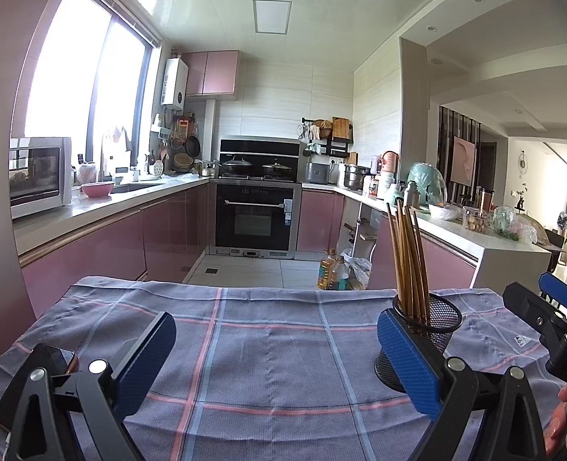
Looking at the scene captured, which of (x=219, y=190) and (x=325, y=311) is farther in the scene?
(x=219, y=190)

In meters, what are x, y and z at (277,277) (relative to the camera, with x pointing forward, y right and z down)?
(2.203, -0.050, 0.414)

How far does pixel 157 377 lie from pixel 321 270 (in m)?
1.883

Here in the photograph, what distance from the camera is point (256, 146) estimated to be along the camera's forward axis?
273.3 centimetres

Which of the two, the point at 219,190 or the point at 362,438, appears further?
the point at 219,190

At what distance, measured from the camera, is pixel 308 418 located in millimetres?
198

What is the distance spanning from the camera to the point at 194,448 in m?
0.146

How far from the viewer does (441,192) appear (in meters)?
1.543

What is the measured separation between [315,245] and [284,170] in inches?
33.02

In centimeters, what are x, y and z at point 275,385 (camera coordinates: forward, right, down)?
(24.0, -0.8, 17.1)

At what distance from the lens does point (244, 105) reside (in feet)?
8.909

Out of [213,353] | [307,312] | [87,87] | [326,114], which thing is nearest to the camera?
[213,353]

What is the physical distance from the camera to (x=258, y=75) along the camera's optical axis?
2626mm

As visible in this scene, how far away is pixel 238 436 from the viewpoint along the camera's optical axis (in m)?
0.169

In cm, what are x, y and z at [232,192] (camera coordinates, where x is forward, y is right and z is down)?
(241.2, -49.7, -37.0)

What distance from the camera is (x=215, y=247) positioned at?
8.347 ft

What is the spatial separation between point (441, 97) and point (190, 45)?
3276mm

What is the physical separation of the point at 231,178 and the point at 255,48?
1.539 metres

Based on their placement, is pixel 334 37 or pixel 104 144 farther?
pixel 334 37

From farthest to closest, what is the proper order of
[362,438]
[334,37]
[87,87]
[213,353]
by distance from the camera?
1. [334,37]
2. [87,87]
3. [213,353]
4. [362,438]

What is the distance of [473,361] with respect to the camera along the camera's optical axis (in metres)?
0.255

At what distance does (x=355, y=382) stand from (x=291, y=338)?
0.112 meters

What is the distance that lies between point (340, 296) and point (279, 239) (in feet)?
7.023
